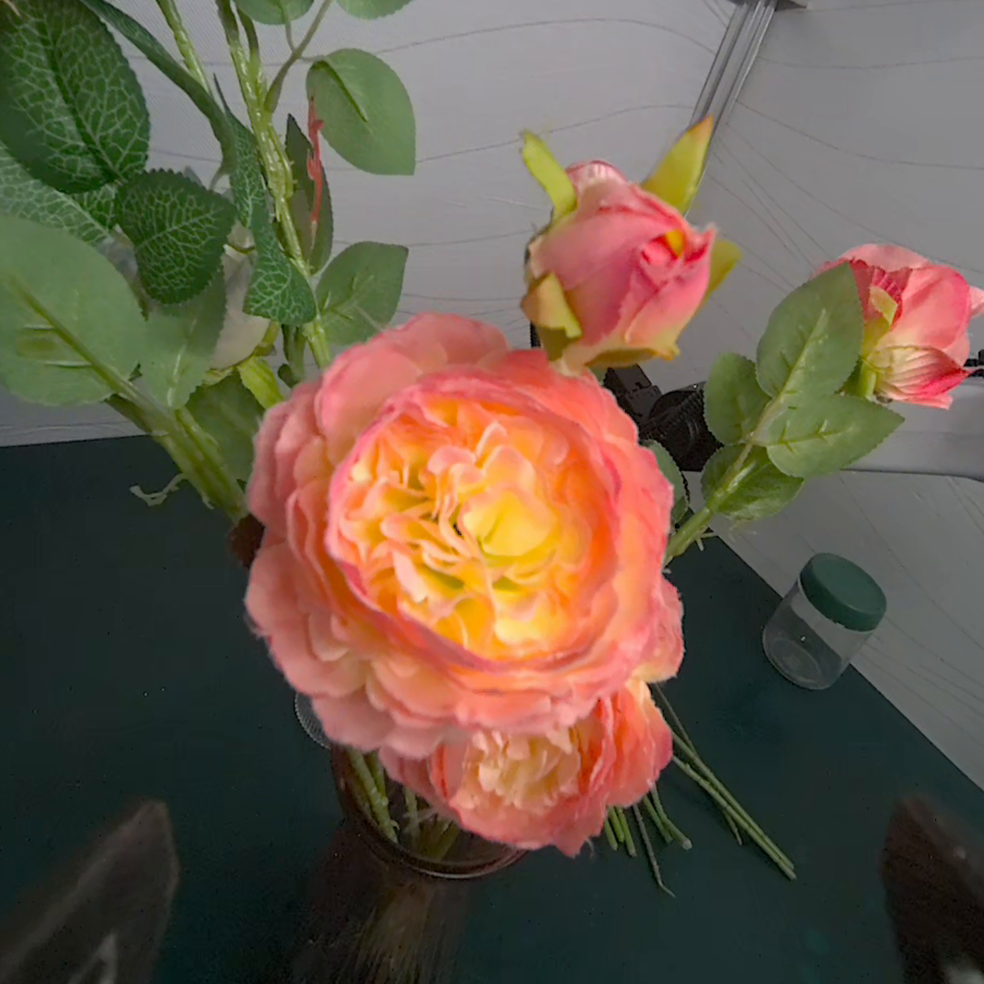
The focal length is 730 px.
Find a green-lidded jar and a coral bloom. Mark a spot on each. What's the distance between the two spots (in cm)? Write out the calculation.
Green-lidded jar: at (829, 611), depth ≈ 70.5 cm
Coral bloom: at (460, 593), depth ≈ 13.1 cm
Gap across the image ≈ 33.3 cm
Depth gap = 70.5 - 13.1 = 57.4 cm
Straight-line distance = √(gap across the image² + depth gap²) = √(33.3² + 57.4²) = 66.4 cm
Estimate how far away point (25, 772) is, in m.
0.45
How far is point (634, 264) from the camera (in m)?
0.13
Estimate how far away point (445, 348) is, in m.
0.15
